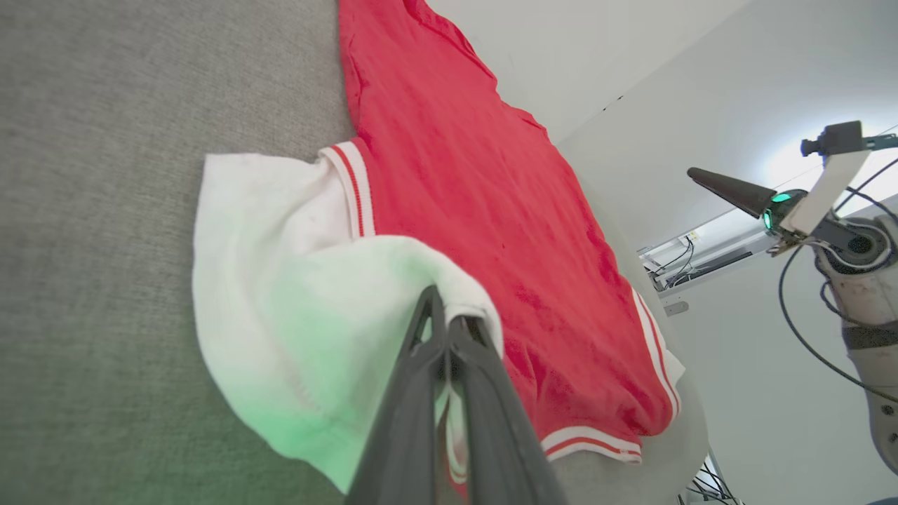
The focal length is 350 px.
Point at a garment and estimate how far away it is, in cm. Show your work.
Pixel: (463, 165)
Opposite edges: (339, 25), (654, 433)
Apparent size = √((654 − 339)² + (433 − 25)²) = 515 px
Actual size ≈ 39.9 cm
Depth = focal length × actual size ÷ apparent size = 350 × 39.9 ÷ 515 = 27.1 cm
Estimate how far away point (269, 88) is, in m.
0.17
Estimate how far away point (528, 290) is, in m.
0.24
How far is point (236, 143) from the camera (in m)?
0.14
